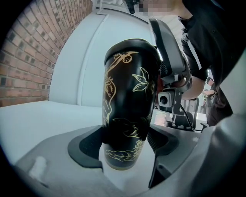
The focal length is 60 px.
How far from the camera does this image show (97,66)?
529mm

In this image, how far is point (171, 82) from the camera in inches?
4.04

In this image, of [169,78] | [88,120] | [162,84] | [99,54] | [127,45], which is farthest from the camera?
[99,54]

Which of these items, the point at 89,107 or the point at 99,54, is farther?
the point at 99,54

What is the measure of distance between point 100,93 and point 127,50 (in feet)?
1.784

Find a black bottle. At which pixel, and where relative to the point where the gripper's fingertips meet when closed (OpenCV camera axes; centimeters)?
(126, 103), offset (-0.5, -4.5, -3.9)

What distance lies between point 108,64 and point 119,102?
0.060 meters

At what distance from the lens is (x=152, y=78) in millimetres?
76

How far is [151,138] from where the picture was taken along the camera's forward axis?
8.6 cm

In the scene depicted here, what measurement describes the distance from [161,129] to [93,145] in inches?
4.29

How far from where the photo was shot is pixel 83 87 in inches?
19.55

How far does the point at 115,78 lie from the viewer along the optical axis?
73 millimetres

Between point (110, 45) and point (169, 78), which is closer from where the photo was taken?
point (169, 78)

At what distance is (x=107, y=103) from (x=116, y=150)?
0.285 ft

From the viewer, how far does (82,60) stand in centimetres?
46.8

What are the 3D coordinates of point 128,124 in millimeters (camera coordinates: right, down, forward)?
(6, 36, 73)

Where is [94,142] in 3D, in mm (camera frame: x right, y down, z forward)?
(-46, 70, 71)

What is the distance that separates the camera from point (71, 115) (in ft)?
1.315
